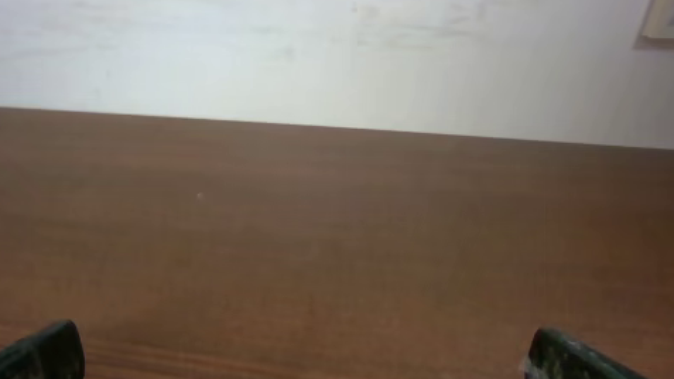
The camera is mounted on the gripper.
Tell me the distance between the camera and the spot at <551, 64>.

575 mm

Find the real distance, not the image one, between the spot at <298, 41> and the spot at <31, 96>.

390 mm

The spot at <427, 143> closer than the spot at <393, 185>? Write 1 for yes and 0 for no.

0

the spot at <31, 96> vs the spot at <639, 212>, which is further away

the spot at <31, 96>

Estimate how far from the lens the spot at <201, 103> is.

616 mm

